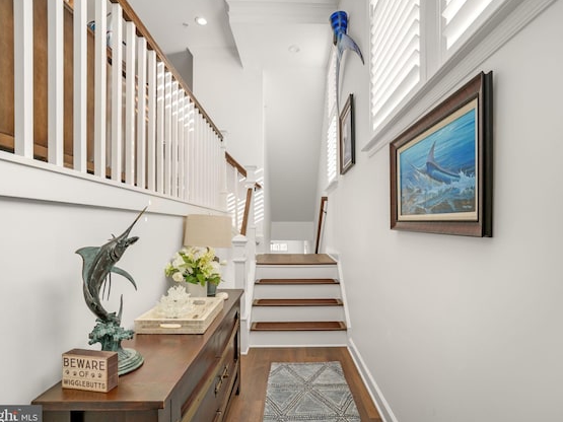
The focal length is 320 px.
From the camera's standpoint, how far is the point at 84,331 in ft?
3.72

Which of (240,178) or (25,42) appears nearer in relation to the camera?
(25,42)

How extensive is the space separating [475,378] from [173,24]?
5163mm

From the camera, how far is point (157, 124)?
1.98m

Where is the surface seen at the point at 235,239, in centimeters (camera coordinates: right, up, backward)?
(-39, -25, -282)

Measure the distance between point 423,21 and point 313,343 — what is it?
2.69 meters

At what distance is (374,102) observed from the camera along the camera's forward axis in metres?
2.05

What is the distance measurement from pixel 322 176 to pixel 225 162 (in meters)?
2.49

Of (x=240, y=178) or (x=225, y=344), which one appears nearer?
(x=225, y=344)

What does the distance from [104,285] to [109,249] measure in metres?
0.31

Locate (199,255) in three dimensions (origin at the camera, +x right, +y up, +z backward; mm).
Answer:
(-490, -264, -1959)

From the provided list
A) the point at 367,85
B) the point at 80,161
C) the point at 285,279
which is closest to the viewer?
the point at 80,161

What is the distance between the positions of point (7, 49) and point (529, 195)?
1449mm

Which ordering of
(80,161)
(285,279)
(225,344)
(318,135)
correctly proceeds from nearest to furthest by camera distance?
1. (80,161)
2. (225,344)
3. (285,279)
4. (318,135)

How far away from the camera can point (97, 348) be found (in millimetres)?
1204

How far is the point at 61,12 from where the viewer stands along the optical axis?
103 centimetres

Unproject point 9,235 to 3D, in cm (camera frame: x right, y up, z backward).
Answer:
(-67, -6, -82)

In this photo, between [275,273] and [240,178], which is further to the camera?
[240,178]

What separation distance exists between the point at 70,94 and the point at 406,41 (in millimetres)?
1470

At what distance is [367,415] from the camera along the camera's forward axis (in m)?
1.96

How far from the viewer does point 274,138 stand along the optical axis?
6004mm

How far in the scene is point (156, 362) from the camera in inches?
43.3

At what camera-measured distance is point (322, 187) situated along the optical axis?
579cm
